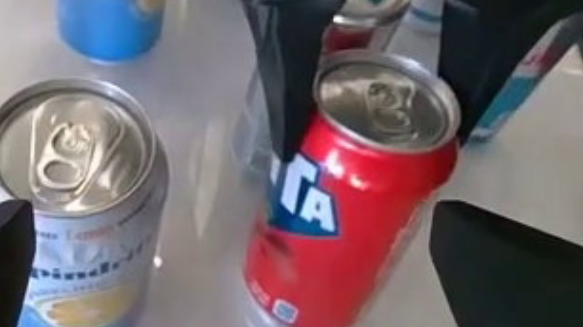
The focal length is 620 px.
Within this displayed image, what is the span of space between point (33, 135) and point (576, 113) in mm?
379

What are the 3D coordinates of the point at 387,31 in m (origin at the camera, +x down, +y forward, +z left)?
(-0.056, 0.267, -0.039)

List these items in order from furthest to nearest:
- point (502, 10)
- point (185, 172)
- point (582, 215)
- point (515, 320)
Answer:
point (582, 215)
point (185, 172)
point (502, 10)
point (515, 320)

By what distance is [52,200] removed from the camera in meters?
0.180

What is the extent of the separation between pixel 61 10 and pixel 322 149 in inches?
8.23

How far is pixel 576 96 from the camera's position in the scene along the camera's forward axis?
0.463 m

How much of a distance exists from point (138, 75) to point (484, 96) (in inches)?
8.42

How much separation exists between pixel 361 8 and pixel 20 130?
144 millimetres

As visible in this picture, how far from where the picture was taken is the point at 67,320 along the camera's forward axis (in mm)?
229

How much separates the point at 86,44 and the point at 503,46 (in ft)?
0.769

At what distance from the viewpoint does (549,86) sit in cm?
46.1

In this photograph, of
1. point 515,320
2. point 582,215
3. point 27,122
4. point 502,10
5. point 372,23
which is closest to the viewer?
point 515,320

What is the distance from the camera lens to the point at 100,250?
0.641 ft

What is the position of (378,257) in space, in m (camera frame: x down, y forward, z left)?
(0.037, 0.258, -0.033)

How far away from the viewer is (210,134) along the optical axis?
0.363m

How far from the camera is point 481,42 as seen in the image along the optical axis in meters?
0.230

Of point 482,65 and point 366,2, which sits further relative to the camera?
point 366,2

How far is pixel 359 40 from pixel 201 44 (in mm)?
165

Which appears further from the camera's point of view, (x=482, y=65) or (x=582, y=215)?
(x=582, y=215)

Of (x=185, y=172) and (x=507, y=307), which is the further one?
(x=185, y=172)

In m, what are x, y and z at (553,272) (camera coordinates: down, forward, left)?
(0.014, 0.085, -0.032)

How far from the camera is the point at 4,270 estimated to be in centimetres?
8.9

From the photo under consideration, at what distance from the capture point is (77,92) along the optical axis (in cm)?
20.6
